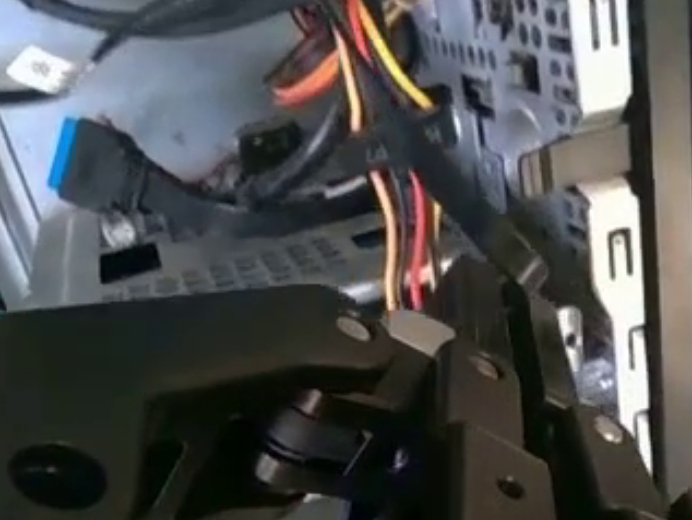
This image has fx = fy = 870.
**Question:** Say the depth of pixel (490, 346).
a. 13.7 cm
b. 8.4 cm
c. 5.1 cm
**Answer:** a.

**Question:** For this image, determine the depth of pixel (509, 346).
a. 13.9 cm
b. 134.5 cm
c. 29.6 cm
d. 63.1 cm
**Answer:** a.

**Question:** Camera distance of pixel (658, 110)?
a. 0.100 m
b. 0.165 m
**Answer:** b.

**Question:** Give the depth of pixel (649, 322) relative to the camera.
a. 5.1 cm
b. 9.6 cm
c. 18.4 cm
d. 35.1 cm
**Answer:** c.

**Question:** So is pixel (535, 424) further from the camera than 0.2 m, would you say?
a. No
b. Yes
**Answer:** a.

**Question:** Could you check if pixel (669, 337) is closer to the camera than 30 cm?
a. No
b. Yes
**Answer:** b.

